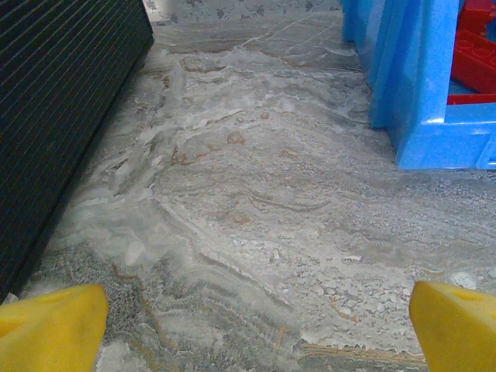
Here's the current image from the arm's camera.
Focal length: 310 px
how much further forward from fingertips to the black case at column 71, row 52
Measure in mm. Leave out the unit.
145
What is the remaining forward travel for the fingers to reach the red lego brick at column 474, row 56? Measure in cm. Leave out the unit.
18.4
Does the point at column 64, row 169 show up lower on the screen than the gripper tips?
no
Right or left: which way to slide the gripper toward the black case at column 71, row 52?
left
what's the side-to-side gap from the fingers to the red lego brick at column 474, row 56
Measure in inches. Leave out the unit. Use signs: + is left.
-6.6
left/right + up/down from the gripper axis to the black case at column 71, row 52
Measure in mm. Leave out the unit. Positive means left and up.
121, 66
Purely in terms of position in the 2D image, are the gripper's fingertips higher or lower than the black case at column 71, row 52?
lower
